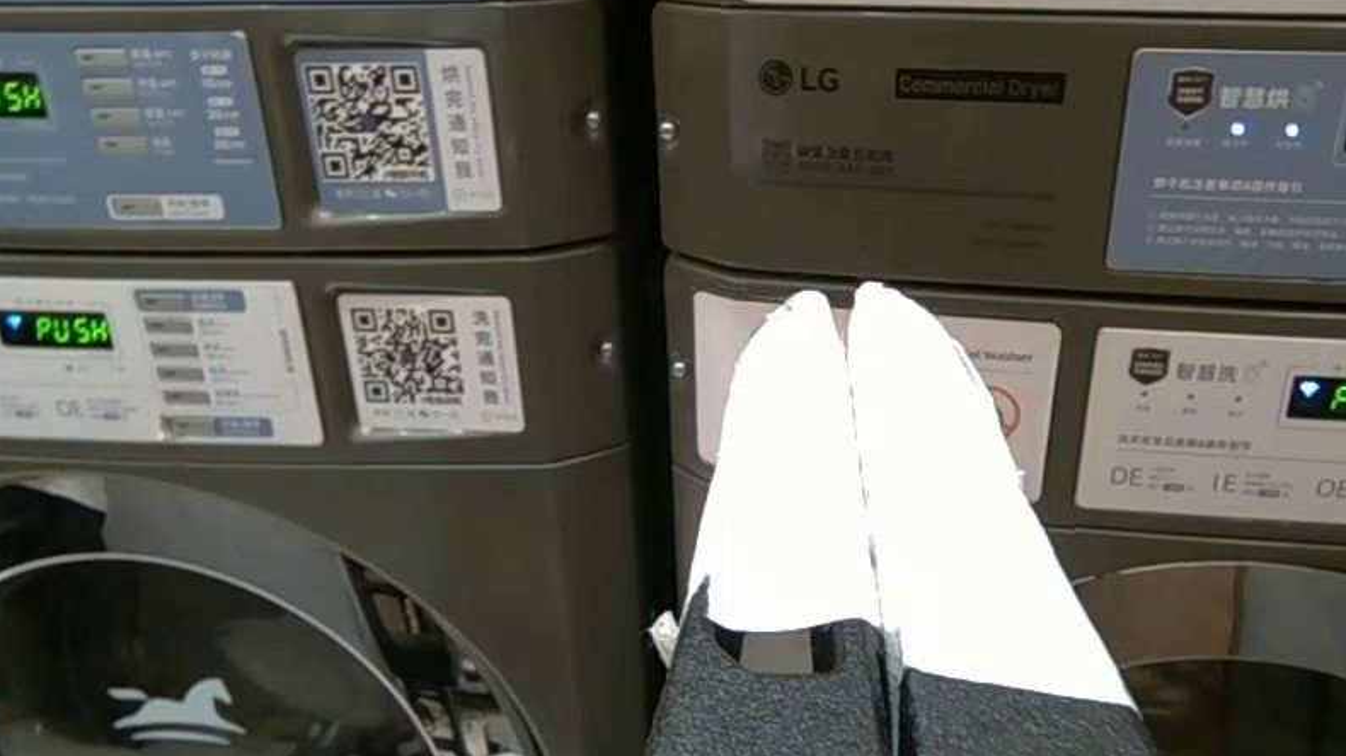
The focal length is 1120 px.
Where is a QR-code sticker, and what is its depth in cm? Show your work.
Location: (433, 361)
Edge pixels: (349, 365), (516, 361)
Size in pixels = √((516 - 349)² + (365 - 361)²) = 167 px
Real size ≈ 9.7 cm
Depth = focal length × real size / size in pixels = 1120 × 9.7 / 167 = 65.1 cm
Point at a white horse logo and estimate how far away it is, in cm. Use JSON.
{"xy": [183, 719], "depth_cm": 78.6}
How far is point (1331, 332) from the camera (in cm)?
53.7
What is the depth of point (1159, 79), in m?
0.49
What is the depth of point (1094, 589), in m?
0.62
